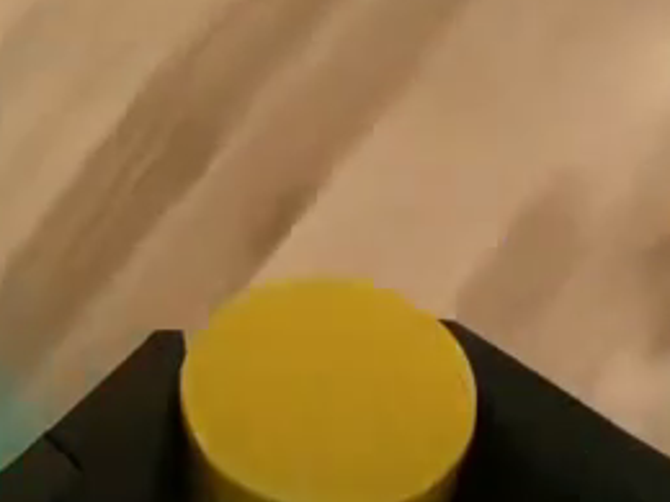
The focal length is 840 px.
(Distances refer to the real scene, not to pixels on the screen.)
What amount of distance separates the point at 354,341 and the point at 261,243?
9.16 inches

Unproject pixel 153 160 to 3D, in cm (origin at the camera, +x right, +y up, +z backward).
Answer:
(-6.5, 3.2, -29.0)

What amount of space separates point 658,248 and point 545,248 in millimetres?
82

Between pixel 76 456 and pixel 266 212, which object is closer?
pixel 76 456

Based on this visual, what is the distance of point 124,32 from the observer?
0.916ft

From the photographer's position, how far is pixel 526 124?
0.392m

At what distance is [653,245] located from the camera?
451 mm

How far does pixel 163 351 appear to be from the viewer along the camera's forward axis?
9.6cm

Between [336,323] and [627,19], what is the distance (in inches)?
15.00

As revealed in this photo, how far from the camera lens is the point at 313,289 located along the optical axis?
0.303 ft

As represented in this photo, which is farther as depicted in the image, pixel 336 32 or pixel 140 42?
pixel 336 32

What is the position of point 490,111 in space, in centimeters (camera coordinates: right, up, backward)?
(6.7, 6.2, -37.9)

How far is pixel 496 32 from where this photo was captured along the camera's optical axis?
1.235 feet

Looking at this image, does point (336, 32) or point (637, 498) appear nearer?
point (637, 498)

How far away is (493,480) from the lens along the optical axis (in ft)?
0.266

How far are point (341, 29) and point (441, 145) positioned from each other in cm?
7.0

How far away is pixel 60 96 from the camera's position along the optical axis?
268mm

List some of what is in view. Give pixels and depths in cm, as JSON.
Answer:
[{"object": "yellow cylinder", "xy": [331, 408], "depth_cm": 8.3}]
